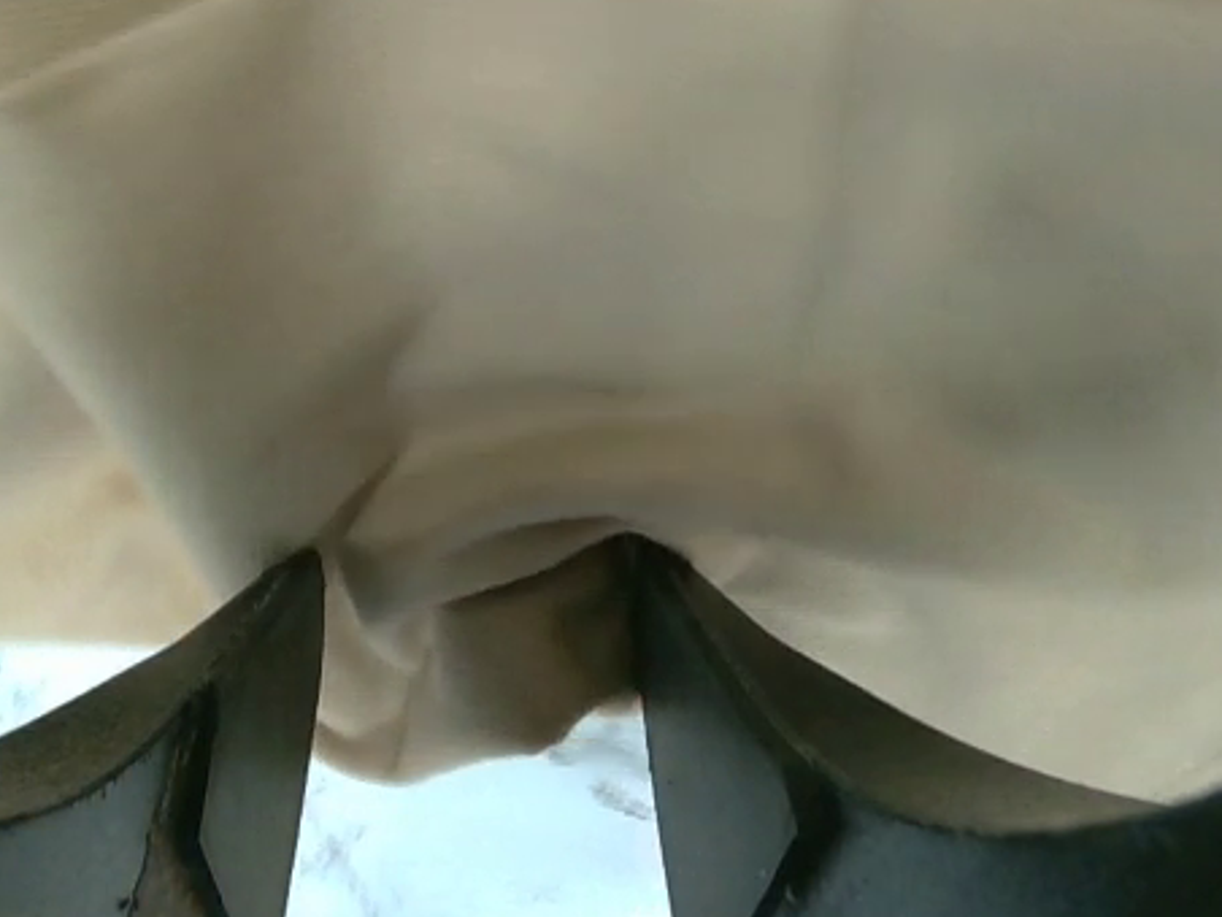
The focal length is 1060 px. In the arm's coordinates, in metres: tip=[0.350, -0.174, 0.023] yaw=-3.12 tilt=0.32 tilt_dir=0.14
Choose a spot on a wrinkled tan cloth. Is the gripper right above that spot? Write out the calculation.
Wrinkled tan cloth: at (144, 190)
Spot straight below the gripper: (477, 572)
Gap right in the picture ≈ -0.044 m
Gap up in the picture ≈ 0.049 m
Picture right, in the arm's axes = (cos(yaw), sin(yaw)) = (cos(-3.12), sin(-3.12)) = (-1.000, -0.022)
Picture up, in the arm's axes = (-sin(yaw), cos(yaw)) = (0.022, -1.000)
Move = gap right × picture right + gap up × picture up = -0.044 × (-1.000, -0.022) + 0.049 × (0.022, -1.000) = (0.045, -0.048) m
New position = tip + move = (0.350, -0.174) + (0.045, -0.048) = (0.395, -0.222) m
Distance to move = √(0.045² + (-0.048)²) = 0.066 m
Lined up (within 0.02 m)? 0.066 ≥ 0.02, so no
